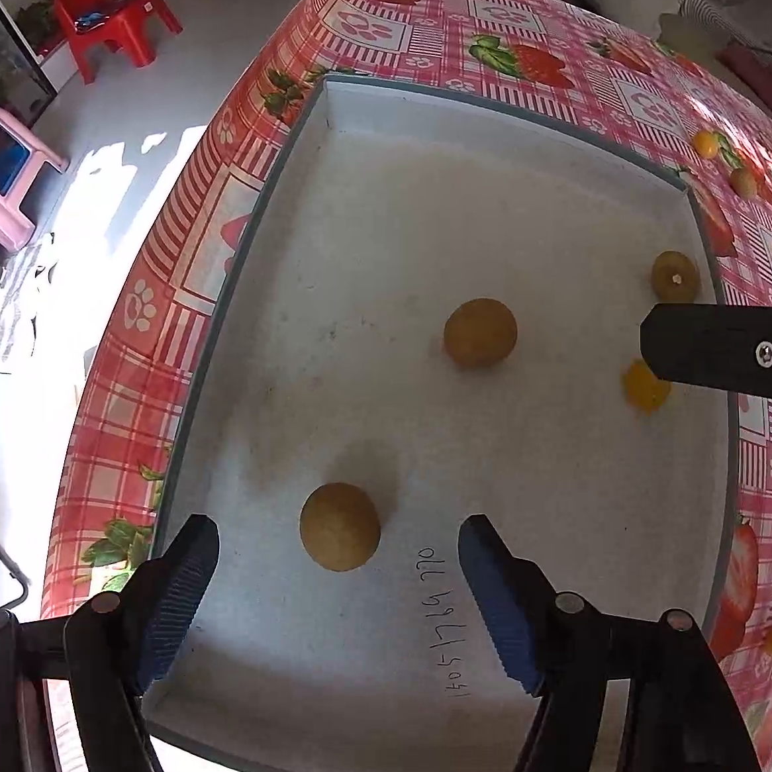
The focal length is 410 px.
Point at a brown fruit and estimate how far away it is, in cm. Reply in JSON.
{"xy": [340, 526], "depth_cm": 11.7}
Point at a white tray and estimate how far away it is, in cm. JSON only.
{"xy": [400, 225], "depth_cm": 16.3}
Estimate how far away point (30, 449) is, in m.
0.751
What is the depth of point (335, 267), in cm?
16.0
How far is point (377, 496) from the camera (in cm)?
14.0
